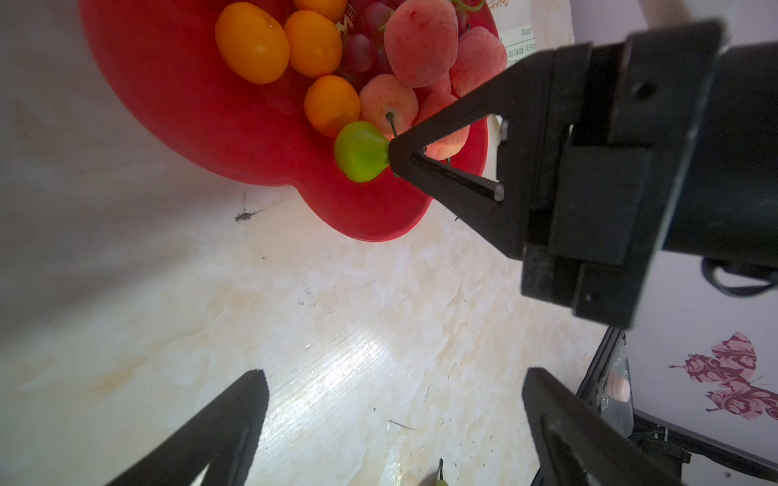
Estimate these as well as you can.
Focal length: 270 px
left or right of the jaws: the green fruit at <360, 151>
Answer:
left
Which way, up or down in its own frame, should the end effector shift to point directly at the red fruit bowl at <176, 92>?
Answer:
up
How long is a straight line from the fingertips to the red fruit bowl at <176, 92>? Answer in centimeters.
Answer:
~12.9 cm
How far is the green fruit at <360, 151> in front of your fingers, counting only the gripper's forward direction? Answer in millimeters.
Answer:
~78 mm
